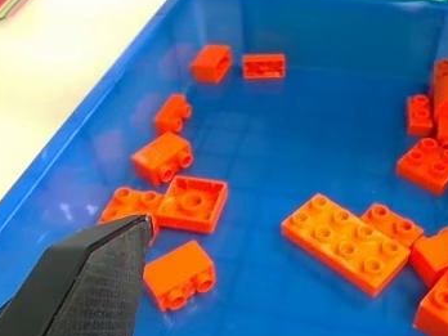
Where would you grab the orange brick seen at (323, 228), its left or right side, to pull it out toward the nearest side edge of the image? -> right
If the orange brick seen at (323, 228) slid sideways at a constant speed, which way, left or right, would get it out of the photo later? -> left
